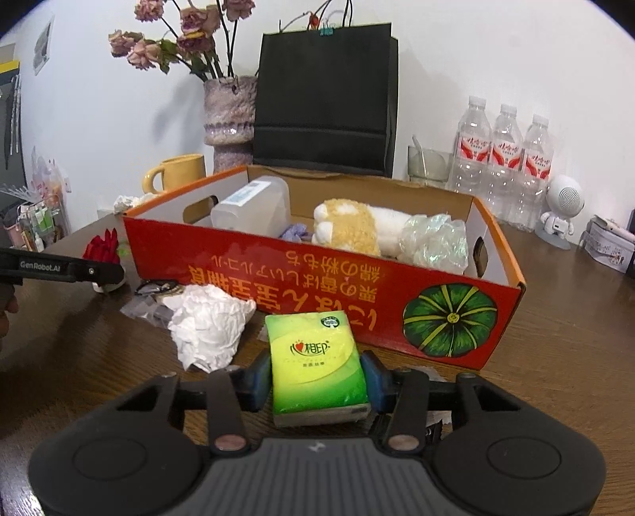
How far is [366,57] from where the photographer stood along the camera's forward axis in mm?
364

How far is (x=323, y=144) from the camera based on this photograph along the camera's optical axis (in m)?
0.470

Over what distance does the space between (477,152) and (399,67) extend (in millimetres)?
224

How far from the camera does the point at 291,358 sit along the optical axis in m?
0.131

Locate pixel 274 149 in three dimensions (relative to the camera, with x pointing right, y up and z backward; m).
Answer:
(-0.081, 0.256, -0.507)

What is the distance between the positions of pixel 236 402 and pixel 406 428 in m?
0.044

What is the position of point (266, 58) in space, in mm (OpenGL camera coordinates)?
(-96, 423, -422)

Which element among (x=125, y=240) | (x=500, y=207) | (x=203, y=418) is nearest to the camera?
(x=203, y=418)

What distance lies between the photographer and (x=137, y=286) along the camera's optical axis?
258 mm

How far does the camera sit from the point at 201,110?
2.094ft

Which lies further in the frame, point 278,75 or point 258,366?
point 278,75

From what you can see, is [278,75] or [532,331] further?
[278,75]

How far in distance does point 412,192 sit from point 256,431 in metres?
0.323

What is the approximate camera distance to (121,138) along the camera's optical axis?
2.596 feet

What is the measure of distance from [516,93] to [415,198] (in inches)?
13.87

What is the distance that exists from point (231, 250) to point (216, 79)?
0.483 m

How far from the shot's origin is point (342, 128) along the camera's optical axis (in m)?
0.443

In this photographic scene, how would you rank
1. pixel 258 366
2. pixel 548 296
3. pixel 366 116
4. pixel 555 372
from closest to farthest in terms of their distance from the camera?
pixel 258 366 → pixel 555 372 → pixel 548 296 → pixel 366 116

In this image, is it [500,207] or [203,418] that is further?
[500,207]

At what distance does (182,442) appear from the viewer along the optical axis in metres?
0.052

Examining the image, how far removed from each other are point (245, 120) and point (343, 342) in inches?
21.38

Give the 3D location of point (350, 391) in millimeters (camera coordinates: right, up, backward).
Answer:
(14, -46, -122)

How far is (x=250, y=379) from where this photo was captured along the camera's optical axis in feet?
0.316
